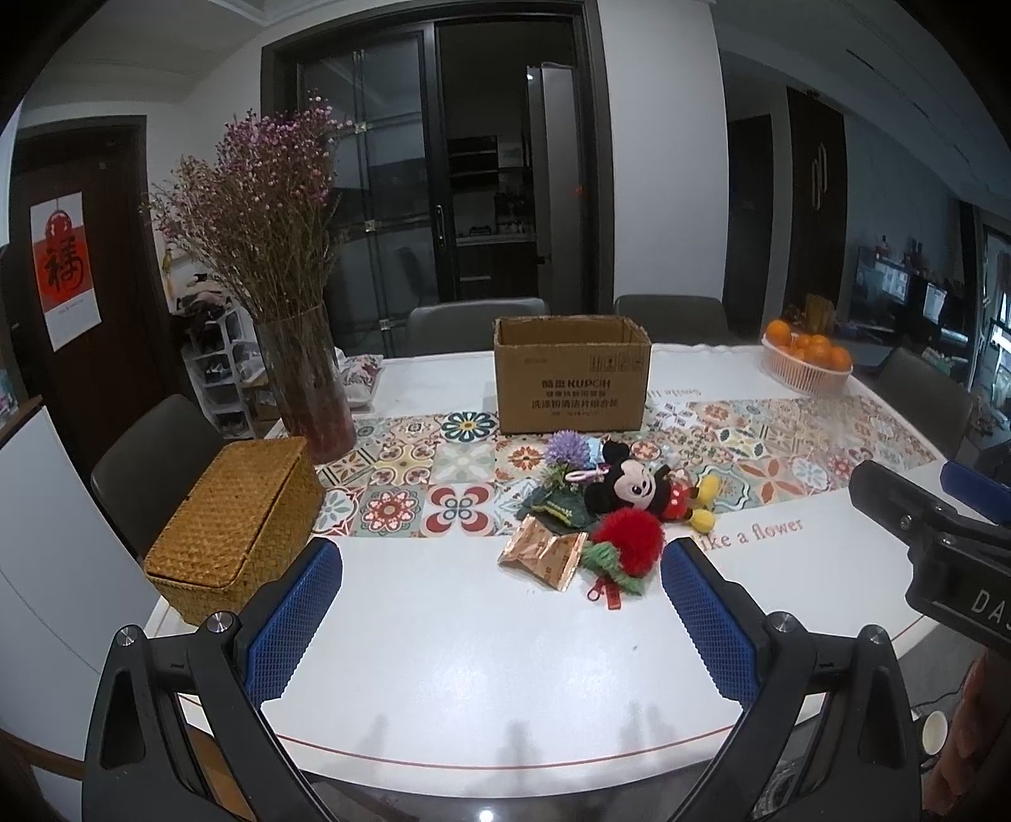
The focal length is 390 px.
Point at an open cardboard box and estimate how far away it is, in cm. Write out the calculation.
Position in the image: (572, 377)
Endpoints: (495, 376), (649, 371)
Size in pixels = √((649 − 495)² + (376 − 371)²) = 154 px
Physical size ≈ 23.2 cm
Depth = focal length × physical size ÷ size in pixels = 390 × 23.2 ÷ 154 = 58.8 cm
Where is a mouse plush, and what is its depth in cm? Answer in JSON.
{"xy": [639, 490], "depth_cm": 41.7}
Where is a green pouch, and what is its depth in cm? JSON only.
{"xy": [560, 506], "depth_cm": 43.5}
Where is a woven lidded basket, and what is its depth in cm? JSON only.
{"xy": [237, 513], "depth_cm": 35.9}
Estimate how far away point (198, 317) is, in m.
1.379
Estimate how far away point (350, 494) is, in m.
0.524
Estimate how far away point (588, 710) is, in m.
0.265
